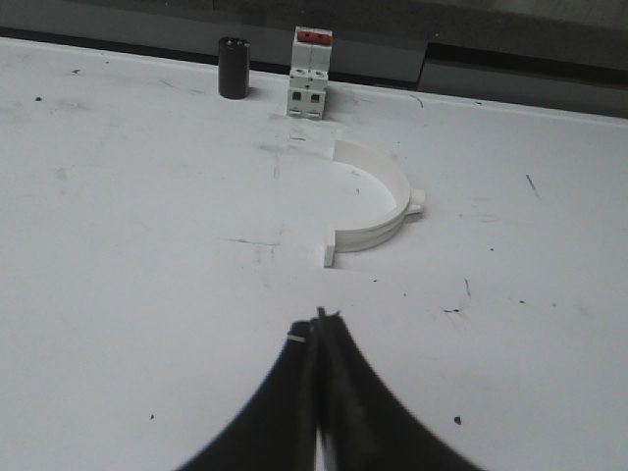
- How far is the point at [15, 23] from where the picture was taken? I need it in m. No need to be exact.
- It's roughly 0.52 m from the lens.
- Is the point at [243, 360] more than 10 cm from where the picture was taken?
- yes
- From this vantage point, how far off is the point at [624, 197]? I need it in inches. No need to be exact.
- About 17 in from the camera.
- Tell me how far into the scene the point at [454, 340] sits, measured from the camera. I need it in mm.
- It's roughly 285 mm from the lens.
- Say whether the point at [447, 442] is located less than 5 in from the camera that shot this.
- no
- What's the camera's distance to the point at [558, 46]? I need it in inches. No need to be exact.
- Close to 20 in.
